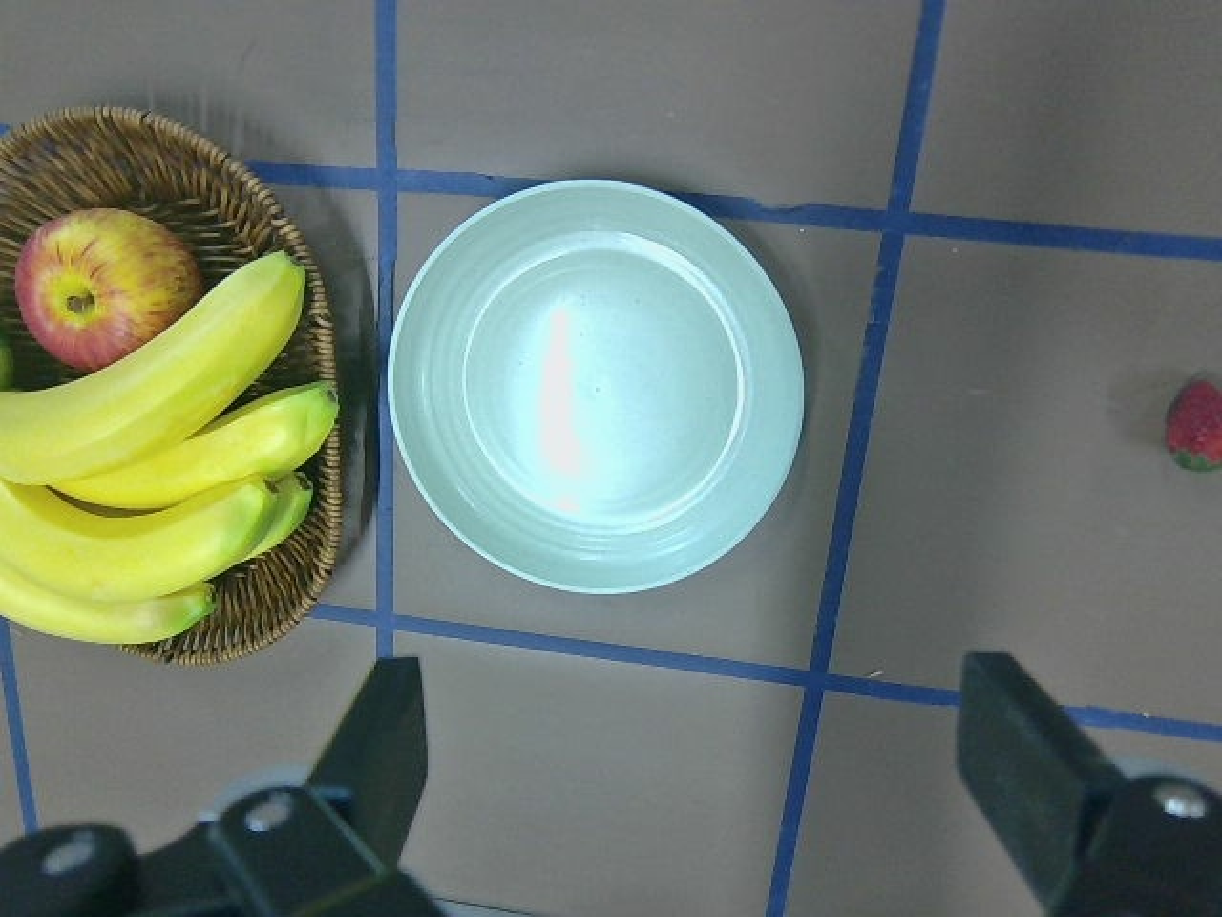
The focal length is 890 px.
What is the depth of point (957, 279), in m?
0.406
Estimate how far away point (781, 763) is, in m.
0.489
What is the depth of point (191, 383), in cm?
37.9
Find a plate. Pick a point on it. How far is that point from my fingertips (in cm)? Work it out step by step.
Where the fingertips would meet: at (689, 673), depth ≈ 15.9 cm
Plate: at (596, 367), depth ≈ 43.1 cm
Ahead = object depth − fingertip depth = 43.1 − 15.9 = 27.2 cm
Right of the fingertips ≈ -2.5 cm
Down from the fingertips ≈ -8.1 cm
Total distance = √(ahead² + right² + down²) = √(27.2² + (-2.5)² + (-8.1)²) = 28.5 cm
